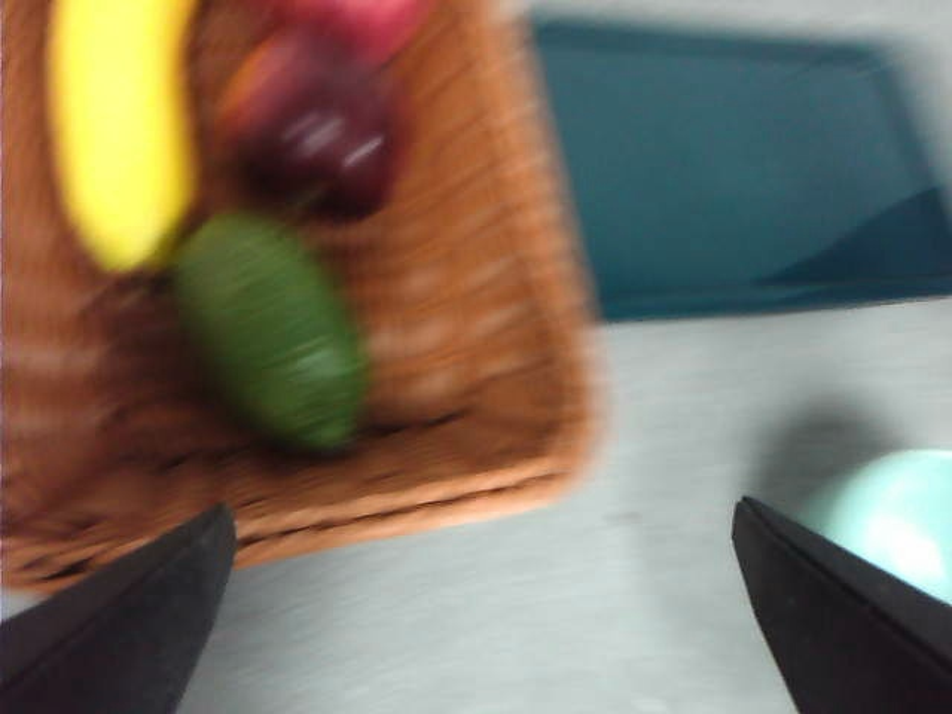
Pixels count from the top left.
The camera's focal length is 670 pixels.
Query: Placing cropped thumbnails of the banana and the avocado side by side in their original left-to-right order, which would be at the right end, the avocado or the banana?
A: the avocado B: the banana
Result: A
Query: If this image were projected onto a thin screen and watched from in front of the screen, would the avocado appear to the left or right of the banana?
A: right B: left
Result: A
